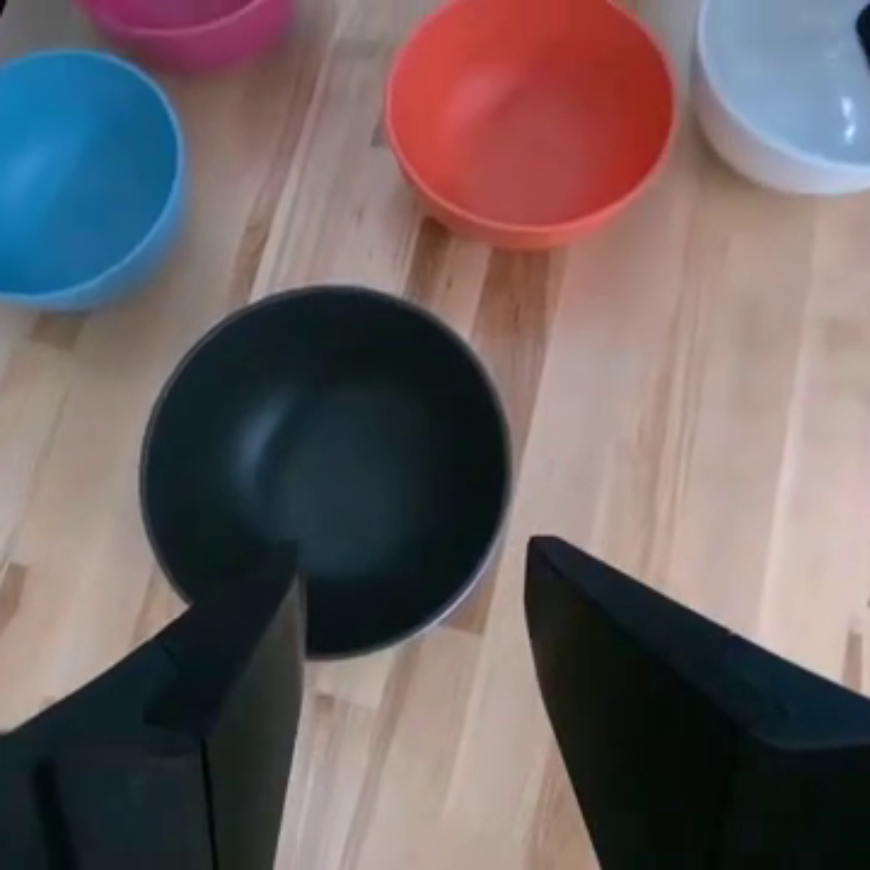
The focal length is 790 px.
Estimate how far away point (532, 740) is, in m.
0.402
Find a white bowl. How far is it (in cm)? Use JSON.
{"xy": [789, 107], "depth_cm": 45.9}
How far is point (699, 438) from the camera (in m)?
0.431
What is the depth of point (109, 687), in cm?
6.5
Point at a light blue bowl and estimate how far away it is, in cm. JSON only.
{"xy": [49, 165], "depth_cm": 47.7}
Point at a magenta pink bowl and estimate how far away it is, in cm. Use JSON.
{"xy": [182, 35], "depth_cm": 42.9}
